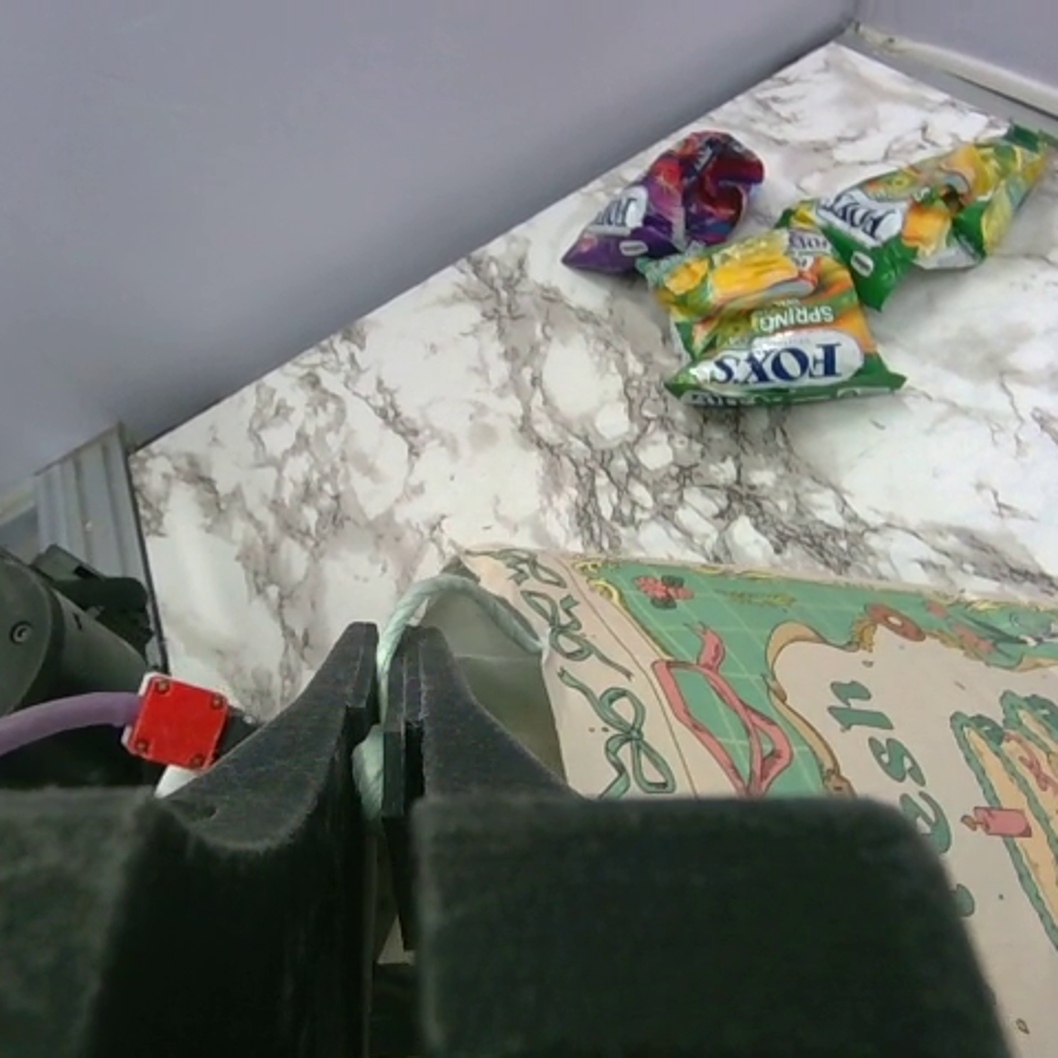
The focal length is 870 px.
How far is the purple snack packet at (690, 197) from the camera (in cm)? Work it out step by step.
Physical span: about 11.9 cm
Edge pixels: (612, 271), (744, 148)
Apparent span = sqrt((744 - 612)^2 + (271 - 148)^2) = 180 px
Depth = focal length * physical span / apparent span = 870 * 11.9 / 180 = 57.5 cm
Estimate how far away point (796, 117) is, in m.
0.686
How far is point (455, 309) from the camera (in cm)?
70.8
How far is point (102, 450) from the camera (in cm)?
78.0
